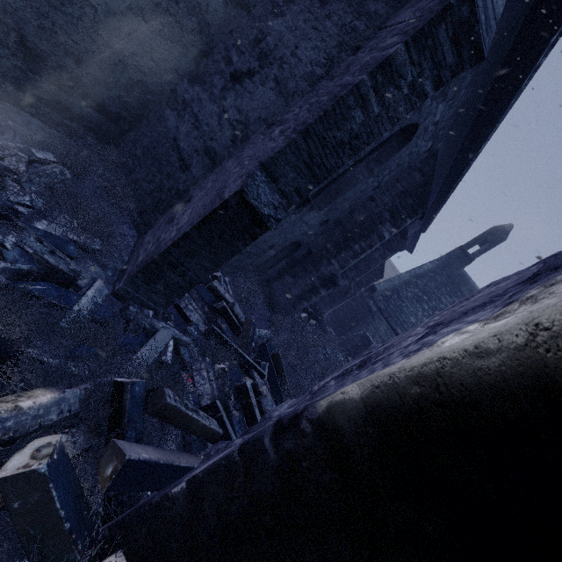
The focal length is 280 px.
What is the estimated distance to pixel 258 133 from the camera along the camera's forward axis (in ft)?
13.7

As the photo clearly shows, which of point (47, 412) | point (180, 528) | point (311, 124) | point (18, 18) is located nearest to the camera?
point (180, 528)

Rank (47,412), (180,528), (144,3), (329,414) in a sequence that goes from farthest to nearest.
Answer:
(144,3)
(47,412)
(180,528)
(329,414)

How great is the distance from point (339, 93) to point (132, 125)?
4.00 m

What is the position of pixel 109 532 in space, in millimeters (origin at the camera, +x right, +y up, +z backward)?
(-1120, -1641, -1833)

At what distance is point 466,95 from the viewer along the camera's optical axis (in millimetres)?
5766

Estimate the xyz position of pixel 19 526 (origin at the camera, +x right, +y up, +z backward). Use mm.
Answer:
(-1344, -1262, -1445)

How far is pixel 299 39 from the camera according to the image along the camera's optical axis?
4.25 m

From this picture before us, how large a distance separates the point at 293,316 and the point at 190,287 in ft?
19.0

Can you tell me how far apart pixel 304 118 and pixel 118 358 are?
130 inches

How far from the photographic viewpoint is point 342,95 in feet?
9.74

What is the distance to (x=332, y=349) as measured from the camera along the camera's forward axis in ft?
38.6

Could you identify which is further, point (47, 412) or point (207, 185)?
point (207, 185)

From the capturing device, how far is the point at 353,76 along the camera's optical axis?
3.16m

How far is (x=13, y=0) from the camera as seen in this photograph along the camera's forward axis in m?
3.24

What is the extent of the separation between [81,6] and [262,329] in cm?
595

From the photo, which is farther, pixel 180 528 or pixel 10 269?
pixel 10 269

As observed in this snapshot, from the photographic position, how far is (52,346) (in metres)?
2.28

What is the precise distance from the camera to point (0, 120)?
3674mm

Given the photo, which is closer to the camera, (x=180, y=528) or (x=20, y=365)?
(x=180, y=528)

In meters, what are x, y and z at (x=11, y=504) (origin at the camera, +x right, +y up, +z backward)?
(-1.34, -1.11, -1.40)

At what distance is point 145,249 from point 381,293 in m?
13.9

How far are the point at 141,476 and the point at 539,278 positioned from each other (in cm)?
279
